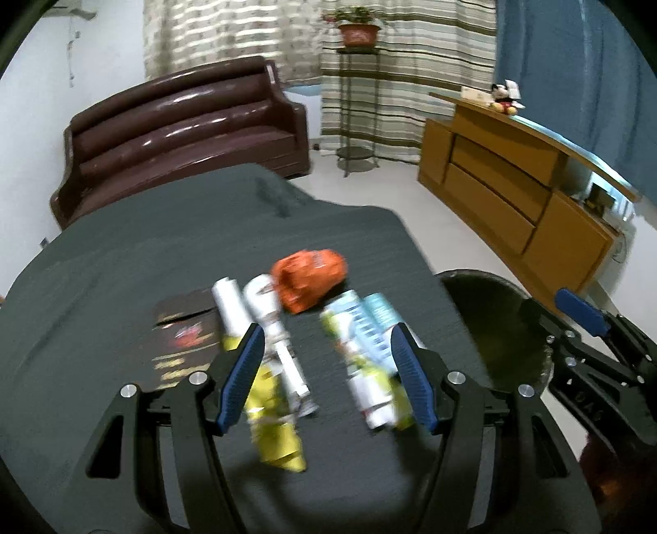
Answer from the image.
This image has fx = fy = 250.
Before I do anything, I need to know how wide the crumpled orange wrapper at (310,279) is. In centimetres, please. 4.2
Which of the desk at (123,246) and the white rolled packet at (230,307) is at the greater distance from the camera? desk
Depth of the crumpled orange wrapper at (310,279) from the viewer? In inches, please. 7.3
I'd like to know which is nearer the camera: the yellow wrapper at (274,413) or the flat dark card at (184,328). yellow wrapper
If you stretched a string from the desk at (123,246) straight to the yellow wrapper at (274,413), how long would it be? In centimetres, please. 30.8
